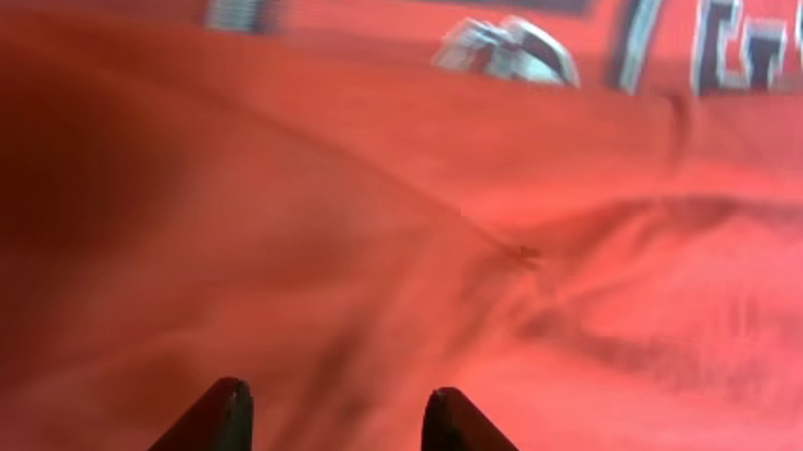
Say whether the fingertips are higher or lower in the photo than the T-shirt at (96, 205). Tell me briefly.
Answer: In the photo, the fingertips appear lower than the T-shirt at (96, 205).
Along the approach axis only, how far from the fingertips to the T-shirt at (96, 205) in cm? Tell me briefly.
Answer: 3cm forward.
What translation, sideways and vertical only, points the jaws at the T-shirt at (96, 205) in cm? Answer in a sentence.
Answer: I'd say 5cm left and 2cm up.
